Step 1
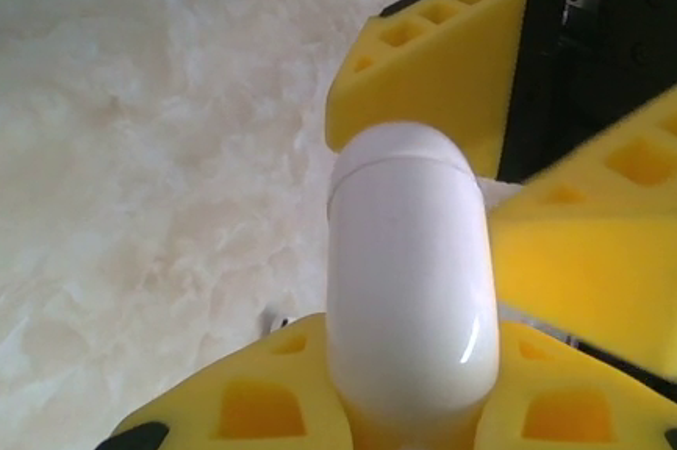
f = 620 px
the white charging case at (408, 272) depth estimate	68 mm
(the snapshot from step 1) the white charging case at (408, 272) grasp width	19 mm
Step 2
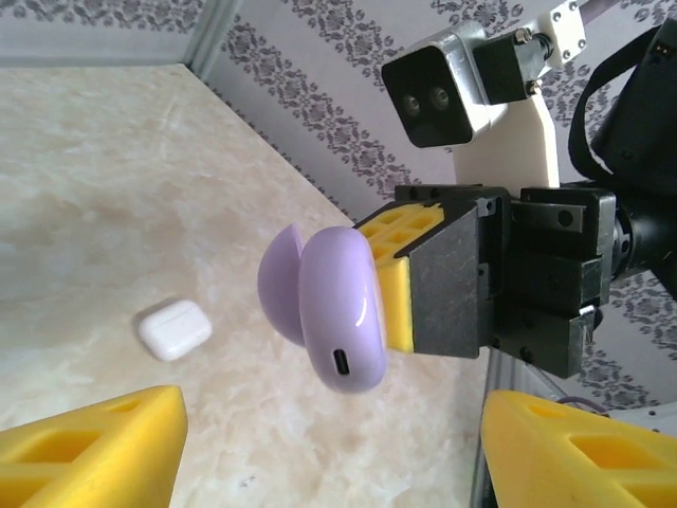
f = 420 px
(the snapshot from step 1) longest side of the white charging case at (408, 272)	39 mm
